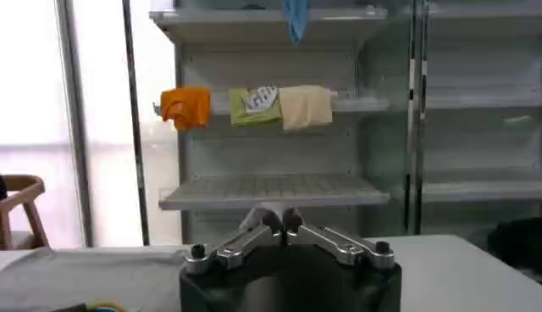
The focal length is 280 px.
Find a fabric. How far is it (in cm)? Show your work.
Pixel: (306, 100)
Edges: (281, 109), (330, 104)
Size in the image = √((330 - 281)² + (109 - 104)²) = 49 px
True size ≈ 18.4 cm
Depth = focal length · true size / size in the image = 280 · 18.4 / 49 = 105.1 cm
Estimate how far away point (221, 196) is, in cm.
112.1
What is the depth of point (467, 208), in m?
1.469
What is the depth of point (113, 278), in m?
0.434
